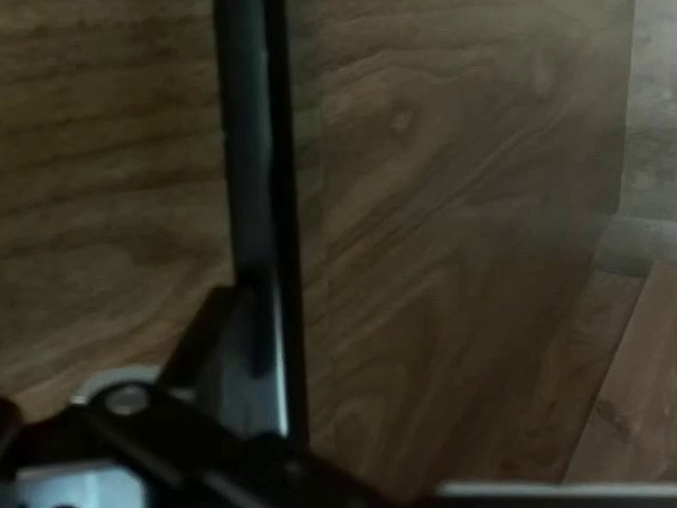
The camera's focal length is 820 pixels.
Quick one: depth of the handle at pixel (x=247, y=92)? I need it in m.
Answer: 0.142
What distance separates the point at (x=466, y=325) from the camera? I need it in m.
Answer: 0.399
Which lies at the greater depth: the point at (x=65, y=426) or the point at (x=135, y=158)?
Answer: point at (x=135, y=158)
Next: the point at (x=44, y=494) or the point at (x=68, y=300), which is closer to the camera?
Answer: point at (x=44, y=494)
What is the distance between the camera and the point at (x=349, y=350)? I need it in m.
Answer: 0.278
